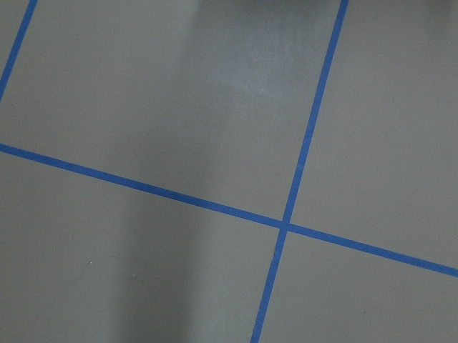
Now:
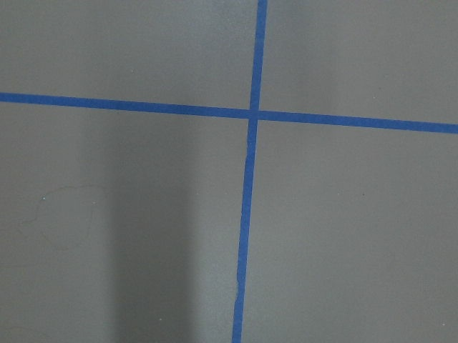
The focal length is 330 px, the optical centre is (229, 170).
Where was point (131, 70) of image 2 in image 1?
[190, 168]
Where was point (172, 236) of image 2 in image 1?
[194, 318]
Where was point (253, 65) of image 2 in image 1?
[292, 185]
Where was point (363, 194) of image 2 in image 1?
[364, 311]
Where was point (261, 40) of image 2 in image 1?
[302, 166]
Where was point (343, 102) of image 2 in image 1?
[359, 230]
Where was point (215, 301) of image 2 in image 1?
out of view
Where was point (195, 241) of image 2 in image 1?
[213, 326]
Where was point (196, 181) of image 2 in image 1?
[225, 273]
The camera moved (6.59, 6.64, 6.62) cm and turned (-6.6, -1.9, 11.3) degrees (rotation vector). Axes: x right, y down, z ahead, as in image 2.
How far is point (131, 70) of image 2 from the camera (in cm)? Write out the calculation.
In image 1: (190, 168)
Lens distortion: small
Corrected for the turn = (190, 168) rotated by (6.6, 1.9, -11.3) degrees = (197, 137)
Disparity in y = 137 - 70 = 67 px
Pixels from centre = 137 - 170 = -33 px
Depth = (focal length * move down - pixels from centre * move ahead) / disparity = (330 * 6.64 - (-33) * 6.62) / 67 = (2191.2 - (-218.46)) / 67 = 2409.66 / 67 = 36.0 cm
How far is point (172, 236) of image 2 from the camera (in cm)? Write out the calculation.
In image 1: (194, 318)
Lens distortion: small
Corrected for the turn = (194, 318) rotated by (6.6, 1.9, -11.3) degrees = (231, 277)
Disparity in x = 231 - 172 = 59 px
Pixels from centre = 231 - 229 = 2 px
Depth = (focal length * move right - pixels from centre * move ahead) / disparity = (330 * 6.59 - 2 * 6.62) / 59 = (2174.7 - 13.24) / 59 = 2161.46 / 59 = 36.6 cm
